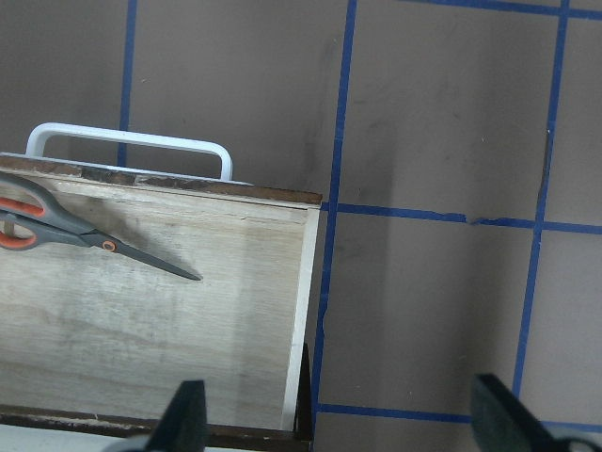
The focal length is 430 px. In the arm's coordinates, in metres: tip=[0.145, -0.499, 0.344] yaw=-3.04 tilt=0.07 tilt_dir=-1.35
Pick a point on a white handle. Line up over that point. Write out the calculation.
White handle: at (42, 132)
Spot straight below the gripper: (317, 268)
Error right in the picture ≈ -0.226 m
Error up in the picture ≈ 0.136 m
Picture right, in the arm's axes = (cos(yaw), sin(yaw)) = (cos(-3.04), sin(-3.04)) = (-0.995, -0.101)
Picture up, in the arm's axes = (-sin(yaw), cos(yaw)) = (0.101, -0.995)
Move = error right * picture right + error up * picture up = -0.226 * (-0.995, -0.101) + 0.136 * (0.101, -0.995) = (0.239, -0.112) m
Goal = tip + move = (0.145, -0.499) + (0.239, -0.112) = (0.384, -0.611) m
Distance to move = sqrt(0.239^2 + (-0.112)^2) = 0.264 m
Lined up already (within 0.02 m)? 0.264 >= 0.02, so no
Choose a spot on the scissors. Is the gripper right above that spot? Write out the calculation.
Scissors: at (49, 221)
Spot straight below the gripper: (317, 268)
Error right in the picture ≈ -0.218 m
Error up in the picture ≈ 0.061 m
Picture right, in the arm's axes = (cos(yaw), sin(yaw)) = (cos(-3.04), sin(-3.04)) = (-0.995, -0.101)
Picture up, in the arm's axes = (-sin(yaw), cos(yaw)) = (0.101, -0.995)
Move = error right * picture right + error up * picture up = -0.218 * (-0.995, -0.101) + 0.061 * (0.101, -0.995) = (0.223, -0.039) m
Goal = tip + move = (0.145, -0.499) + (0.223, -0.039) = (0.368, -0.538) m
Distance to move = sqrt(0.223^2 + (-0.039)^2) = 0.226 m
Lined up (within 0.02 m)? 0.226 >= 0.02, so no
